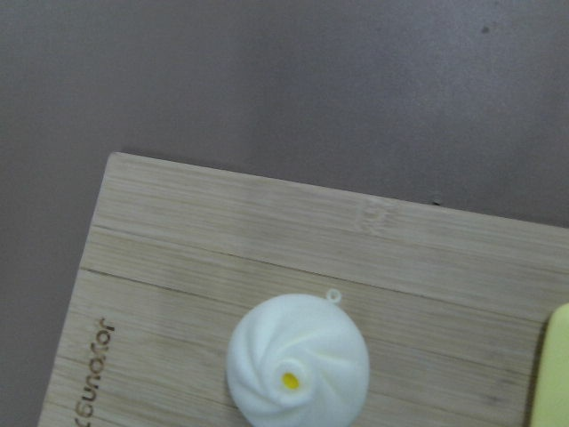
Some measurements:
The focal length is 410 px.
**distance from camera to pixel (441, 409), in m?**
roughly 0.175m

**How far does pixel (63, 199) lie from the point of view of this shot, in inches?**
roughly 9.4in

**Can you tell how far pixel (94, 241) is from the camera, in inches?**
roughly 8.4in

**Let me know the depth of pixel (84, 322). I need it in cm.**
roughly 20.6cm

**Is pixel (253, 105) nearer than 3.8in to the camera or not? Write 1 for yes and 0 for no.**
0

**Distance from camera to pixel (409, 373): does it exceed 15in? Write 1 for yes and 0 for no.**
0

